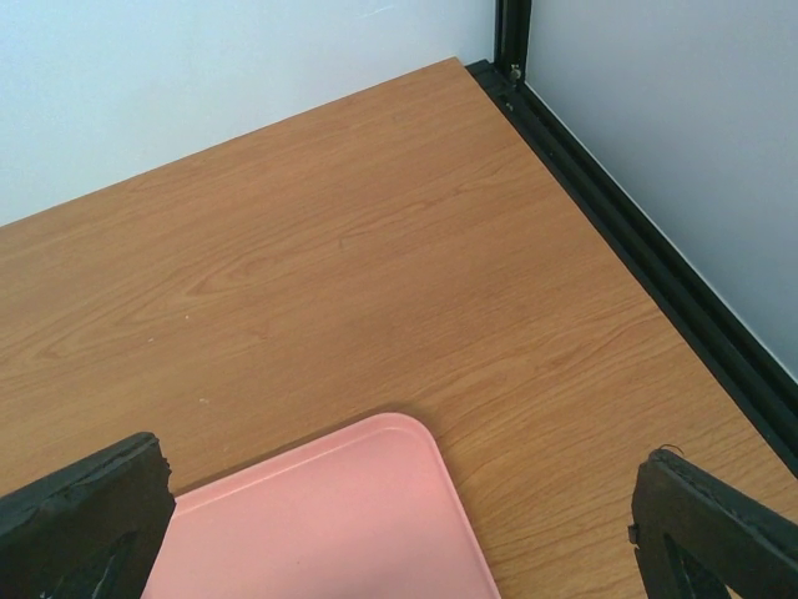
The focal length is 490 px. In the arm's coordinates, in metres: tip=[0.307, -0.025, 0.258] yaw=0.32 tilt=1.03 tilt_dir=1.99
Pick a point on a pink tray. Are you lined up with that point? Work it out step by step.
Pink tray: pixel (353, 514)
Where the gripper would land if lowered straight down: (465, 567)
Gap right in the picture ≈ -0.073 m
Gap up in the picture ≈ 0.031 m
Picture right, in the arm's axes = (cos(yaw), sin(yaw)) = (cos(0.32), sin(0.32)) = (0.949, 0.315)
Picture up, in the arm's axes = (-sin(yaw), cos(yaw)) = (-0.315, 0.949)
Move = gap right * picture right + gap up * picture up = -0.073 * (0.949, 0.315) + 0.031 * (-0.315, 0.949) = (-0.079, 0.006) m
New position = tip + move = (0.307, -0.025) + (-0.079, 0.006) = (0.228, -0.019) m
Length of the move = sqrt((-0.079)^2 + 0.006^2) = 0.079 m
Lined up (within 0.02 m)? 0.079 >= 0.02, so no
